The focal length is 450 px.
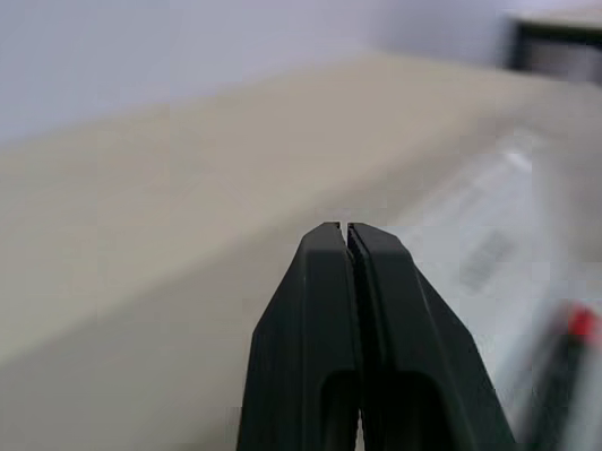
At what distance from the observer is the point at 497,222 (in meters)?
0.224

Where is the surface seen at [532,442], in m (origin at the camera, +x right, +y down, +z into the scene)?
(0.094, 0.089, 0.182)

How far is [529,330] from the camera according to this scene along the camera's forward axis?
0.768 ft

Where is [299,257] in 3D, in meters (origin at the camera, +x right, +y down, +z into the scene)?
(0.000, 0.005, 0.078)

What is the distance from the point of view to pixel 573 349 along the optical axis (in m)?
0.224

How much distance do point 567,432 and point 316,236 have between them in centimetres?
17.3

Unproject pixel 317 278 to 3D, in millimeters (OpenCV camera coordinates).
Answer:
(3, 8, 71)

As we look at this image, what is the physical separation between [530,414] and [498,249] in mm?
76

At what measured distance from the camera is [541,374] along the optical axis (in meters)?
0.211

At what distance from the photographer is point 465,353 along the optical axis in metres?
0.064

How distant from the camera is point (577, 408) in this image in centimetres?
19.7

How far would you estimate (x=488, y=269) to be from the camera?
216 millimetres

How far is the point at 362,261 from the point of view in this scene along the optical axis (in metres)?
0.076

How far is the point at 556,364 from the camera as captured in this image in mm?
216
